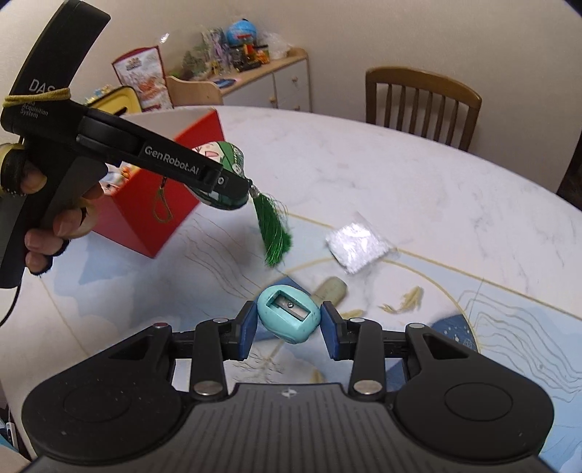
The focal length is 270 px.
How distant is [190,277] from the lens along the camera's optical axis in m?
0.293

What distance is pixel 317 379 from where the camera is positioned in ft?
0.688

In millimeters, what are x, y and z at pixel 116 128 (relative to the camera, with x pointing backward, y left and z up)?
(-101, 80, 54)

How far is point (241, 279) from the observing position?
28.5 cm

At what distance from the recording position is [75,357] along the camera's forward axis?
0.227 m

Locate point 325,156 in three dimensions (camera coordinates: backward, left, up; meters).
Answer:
(-0.429, -0.061, 0.141)

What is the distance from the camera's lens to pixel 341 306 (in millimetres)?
254

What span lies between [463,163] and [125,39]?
102.0 cm

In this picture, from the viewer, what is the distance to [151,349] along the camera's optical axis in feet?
0.230

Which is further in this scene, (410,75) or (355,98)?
(355,98)

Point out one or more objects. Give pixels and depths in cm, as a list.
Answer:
- table (418, 189): 35.6 cm
- sharpener (289, 314): 13.4 cm

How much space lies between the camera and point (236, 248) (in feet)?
1.036

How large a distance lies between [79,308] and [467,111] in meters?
1.145

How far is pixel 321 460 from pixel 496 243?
1.187ft

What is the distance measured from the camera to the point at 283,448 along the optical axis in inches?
1.55

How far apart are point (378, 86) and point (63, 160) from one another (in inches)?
42.04

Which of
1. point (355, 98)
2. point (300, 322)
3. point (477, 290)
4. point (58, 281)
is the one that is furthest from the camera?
point (355, 98)

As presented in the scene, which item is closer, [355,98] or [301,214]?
[301,214]
